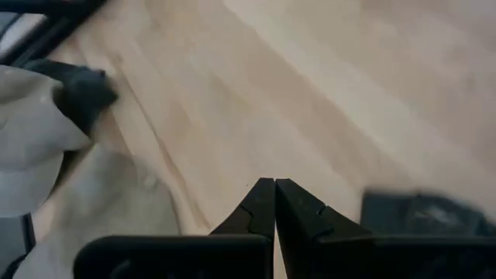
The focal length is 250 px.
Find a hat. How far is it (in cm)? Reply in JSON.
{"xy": [40, 134], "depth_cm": 31.3}
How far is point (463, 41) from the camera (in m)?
0.26
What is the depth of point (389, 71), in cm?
26.9
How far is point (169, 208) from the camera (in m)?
0.29
